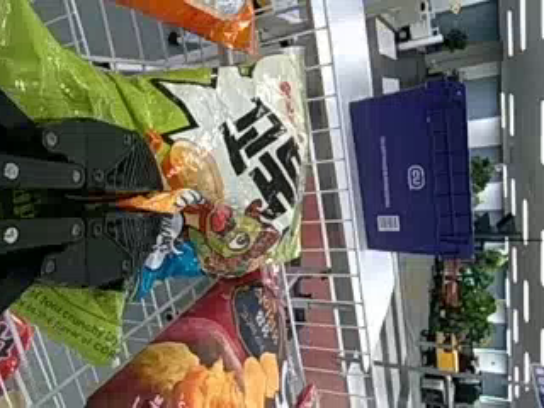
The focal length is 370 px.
Prompt: how far apart the spot at 187,325 and the spot at 179,283
A: 0.688 metres B: 1.415 metres
Response: B: 1.415 metres

Prompt: ok so the spot at 369,140 and the spot at 260,364, which one is further away from the camera in this shot
A: the spot at 369,140 B: the spot at 260,364
Response: A: the spot at 369,140

Prompt: Tell me how far into the scene the spot at 141,386 sits, measured from the camera.
A: 0.339 metres B: 0.187 metres
Response: B: 0.187 metres

Prompt: how far away is the spot at 141,386 from the spot at 369,140
A: 1.051 metres B: 0.579 metres
Response: A: 1.051 metres

Prompt: i need the depth for the spot at 179,283
A: 1.110 metres B: 1.580 metres
Response: B: 1.580 metres

Prompt: what is distance of the spot at 187,325 to the camera
A: 0.109 metres B: 0.489 metres C: 0.231 metres D: 0.052 metres
Response: C: 0.231 metres

Prompt: Roughly how far is the spot at 436,99 from the spot at 260,364 in the actual scene?
A: 1.929 metres B: 0.472 metres C: 0.955 metres D: 0.234 metres
Response: C: 0.955 metres

